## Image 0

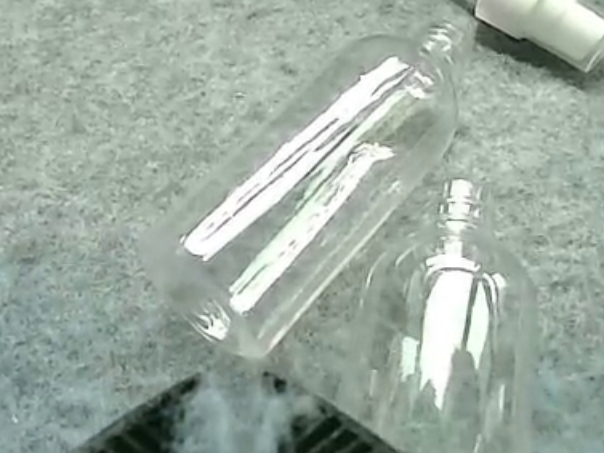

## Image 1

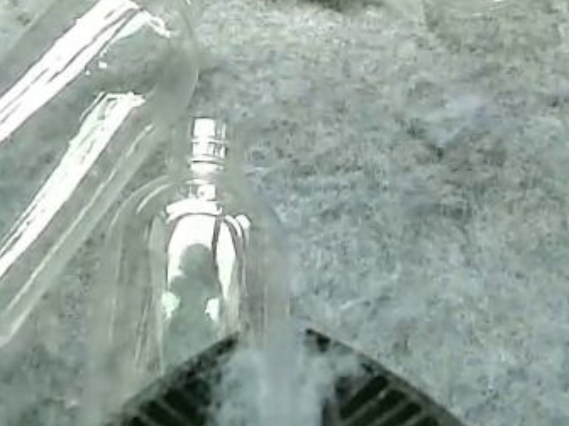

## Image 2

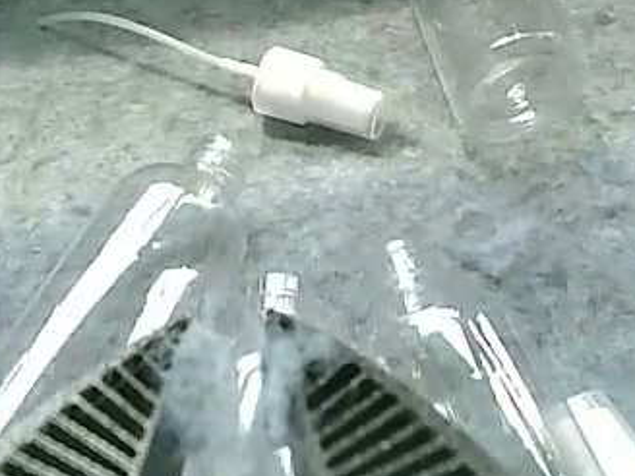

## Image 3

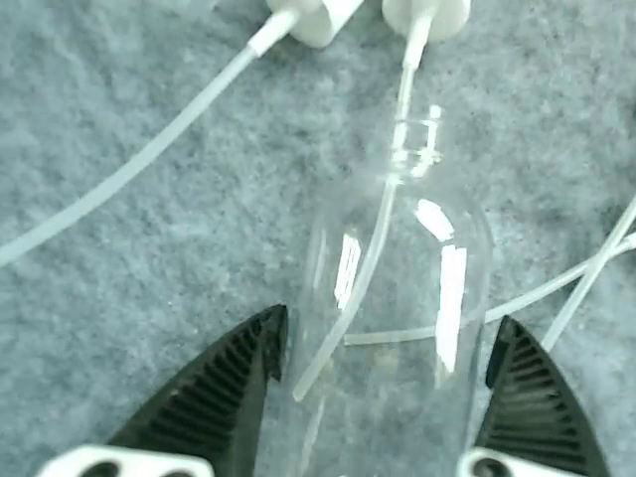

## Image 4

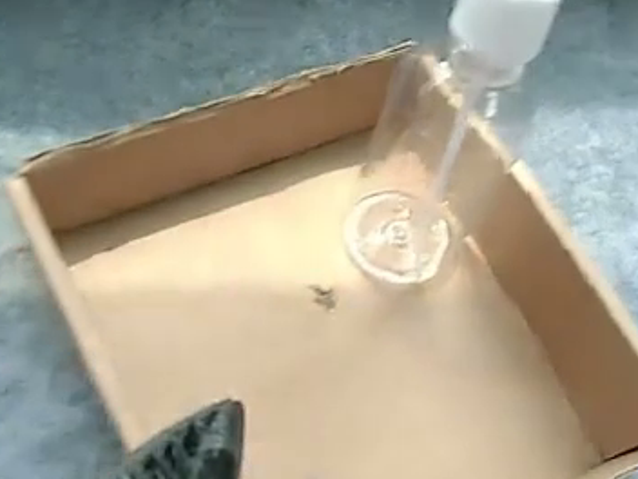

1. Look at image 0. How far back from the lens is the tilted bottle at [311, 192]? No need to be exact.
about 18 centimetres
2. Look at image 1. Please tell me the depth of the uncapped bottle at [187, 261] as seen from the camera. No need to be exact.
about 16 centimetres
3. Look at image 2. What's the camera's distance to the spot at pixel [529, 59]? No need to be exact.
about 31 centimetres
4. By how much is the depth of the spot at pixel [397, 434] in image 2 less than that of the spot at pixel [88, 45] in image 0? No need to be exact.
14 centimetres
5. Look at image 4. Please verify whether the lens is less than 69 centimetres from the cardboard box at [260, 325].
yes
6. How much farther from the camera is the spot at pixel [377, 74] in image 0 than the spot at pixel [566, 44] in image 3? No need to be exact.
5 centimetres
